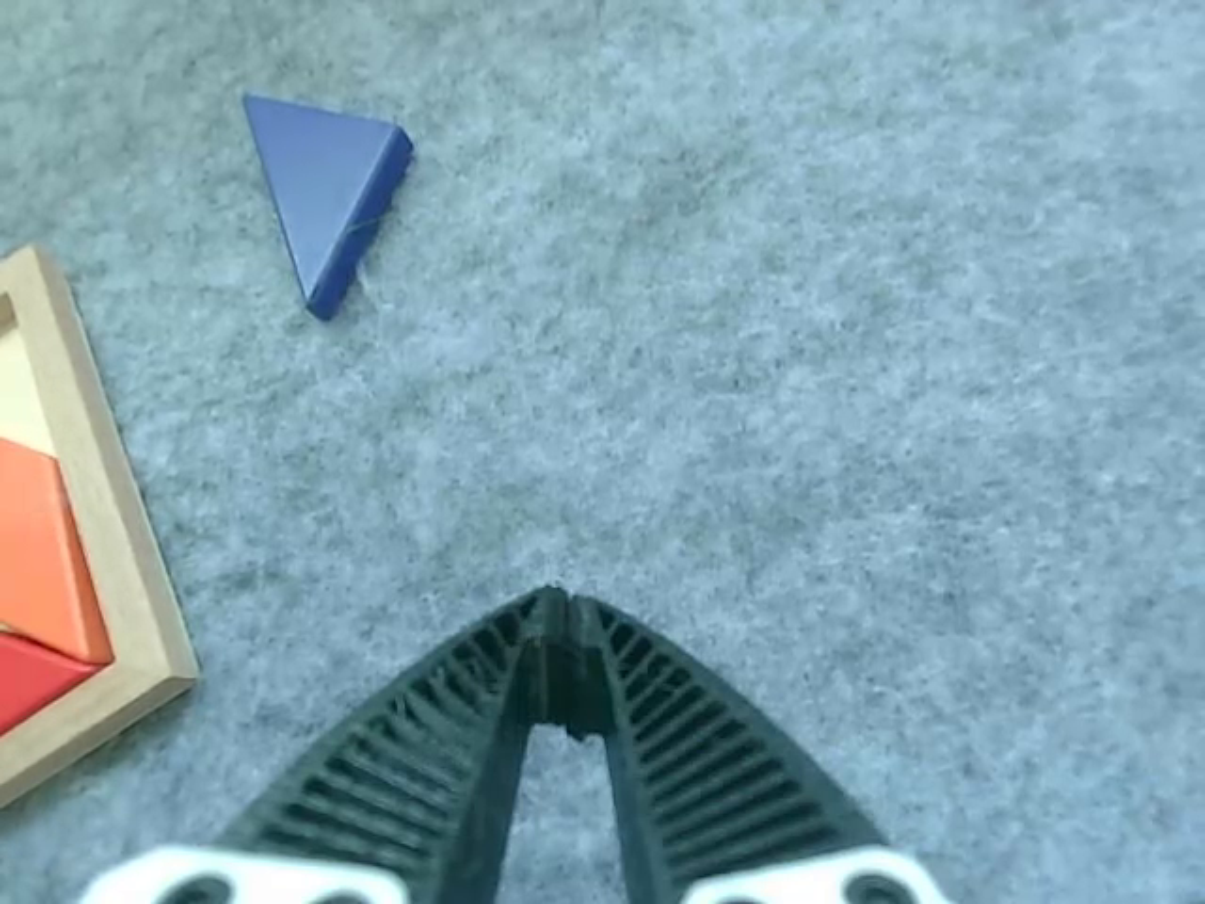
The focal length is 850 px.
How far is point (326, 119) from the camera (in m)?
0.196
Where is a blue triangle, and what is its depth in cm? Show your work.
Position in the image: (332, 164)
Edge pixels: (278, 210), (405, 169)
Apparent size = √((405 - 278)² + (210 - 169)²) = 133 px
Real size ≈ 3.0 cm
Depth = focal length × real size / apparent size = 850 × 3.0 / 133 = 19.2 cm
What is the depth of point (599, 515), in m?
0.161
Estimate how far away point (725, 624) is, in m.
0.150
